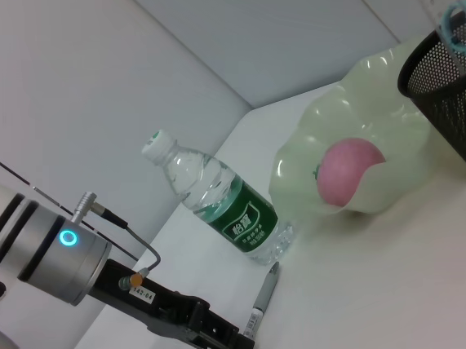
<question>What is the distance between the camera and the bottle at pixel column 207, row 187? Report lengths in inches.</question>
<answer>19.0 inches from the camera.</answer>
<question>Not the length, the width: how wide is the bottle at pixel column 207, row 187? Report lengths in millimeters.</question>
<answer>About 59 millimeters, judging by the image.</answer>
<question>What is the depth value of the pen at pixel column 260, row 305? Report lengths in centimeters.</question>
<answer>46.8 centimeters or so.</answer>
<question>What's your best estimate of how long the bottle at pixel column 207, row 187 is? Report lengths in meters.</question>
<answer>0.179 meters.</answer>
